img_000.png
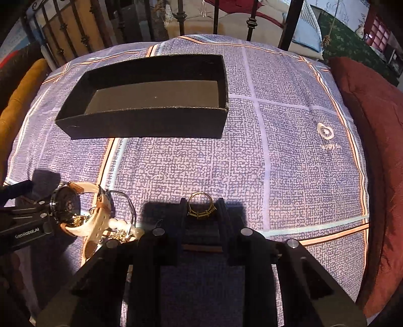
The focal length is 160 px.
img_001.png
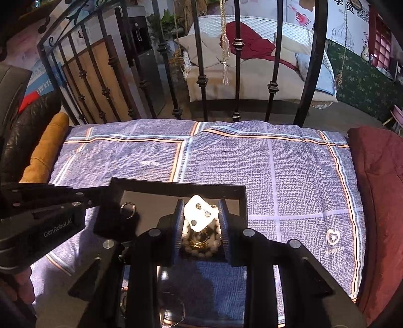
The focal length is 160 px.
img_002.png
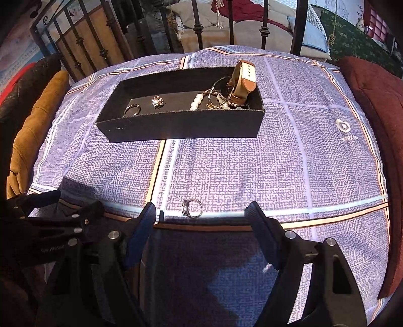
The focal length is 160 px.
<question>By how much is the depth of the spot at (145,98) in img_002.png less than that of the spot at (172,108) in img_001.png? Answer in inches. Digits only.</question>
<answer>41.0</answer>
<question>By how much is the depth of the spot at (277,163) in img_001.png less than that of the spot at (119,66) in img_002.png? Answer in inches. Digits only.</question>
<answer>2.6</answer>
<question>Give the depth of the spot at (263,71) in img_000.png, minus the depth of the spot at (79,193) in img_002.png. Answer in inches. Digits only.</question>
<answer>1.6</answer>
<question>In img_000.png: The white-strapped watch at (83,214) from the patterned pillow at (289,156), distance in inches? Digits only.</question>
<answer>8.8</answer>
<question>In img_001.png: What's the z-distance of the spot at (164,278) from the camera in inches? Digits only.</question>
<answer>6.3</answer>
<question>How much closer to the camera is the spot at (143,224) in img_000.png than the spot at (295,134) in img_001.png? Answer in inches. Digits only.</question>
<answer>6.5</answer>
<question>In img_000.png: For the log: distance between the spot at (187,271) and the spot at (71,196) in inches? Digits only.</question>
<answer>5.2</answer>
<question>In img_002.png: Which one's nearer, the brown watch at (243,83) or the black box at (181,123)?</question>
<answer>brown watch</answer>
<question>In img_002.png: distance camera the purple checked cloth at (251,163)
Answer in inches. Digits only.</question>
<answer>6.1</answer>
